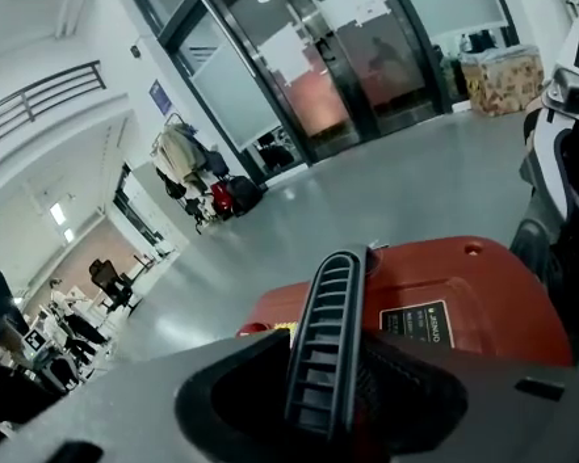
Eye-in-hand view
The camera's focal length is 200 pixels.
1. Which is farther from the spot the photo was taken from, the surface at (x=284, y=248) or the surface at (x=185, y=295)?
The surface at (x=185, y=295)
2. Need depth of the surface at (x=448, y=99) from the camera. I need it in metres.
1.33 m
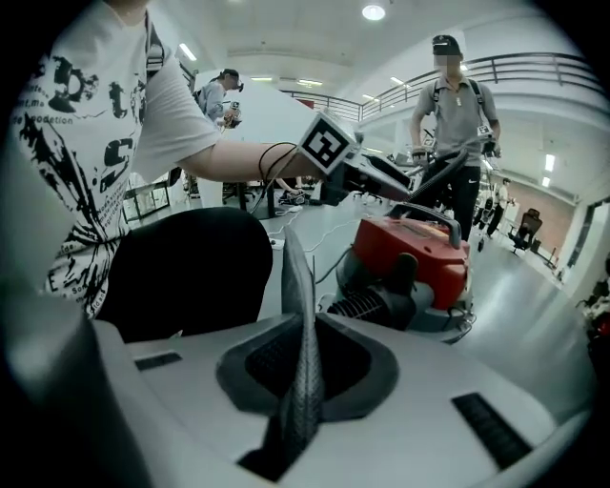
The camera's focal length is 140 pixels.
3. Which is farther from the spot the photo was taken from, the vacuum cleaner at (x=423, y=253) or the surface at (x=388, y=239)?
The surface at (x=388, y=239)
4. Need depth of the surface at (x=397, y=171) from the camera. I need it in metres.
0.23 m
